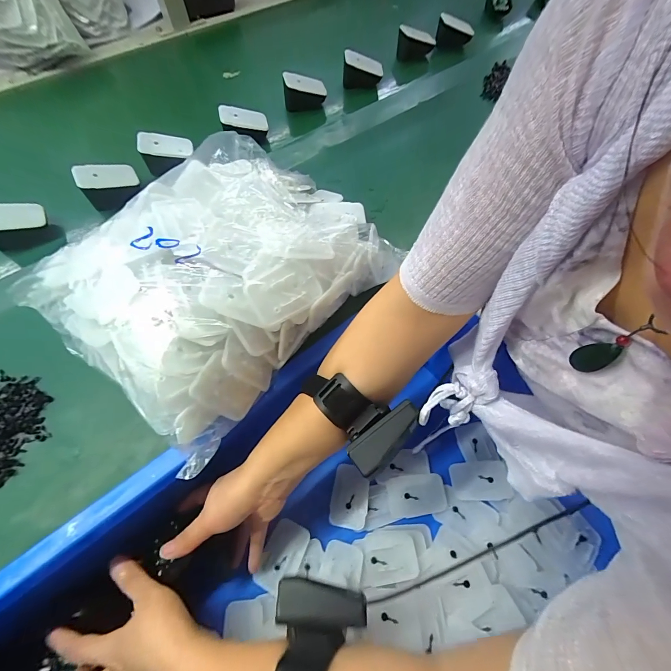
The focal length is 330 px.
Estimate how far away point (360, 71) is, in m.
0.562
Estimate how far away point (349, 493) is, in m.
0.403
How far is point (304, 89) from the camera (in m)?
0.530
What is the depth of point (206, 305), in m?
0.280
